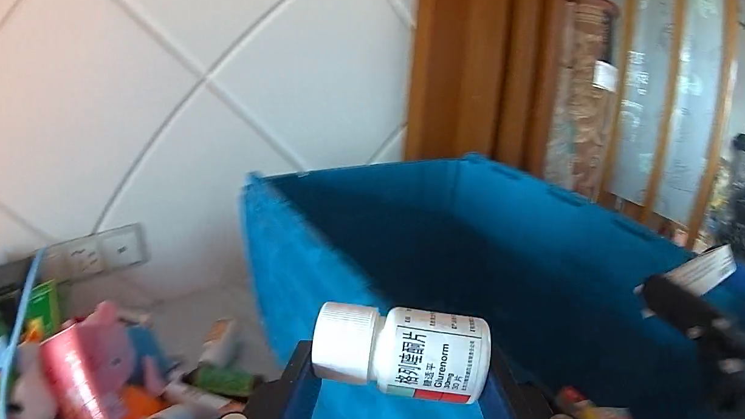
Can I get the width of the white pill bottle? -> About 2.7cm across.
How long is the white pill bottle at its longest point? -> Estimated 5.3cm.
I'm trying to figure out if the white pill bottle or the blue bin is closer to the camera. Which? -> The closer one is the white pill bottle.
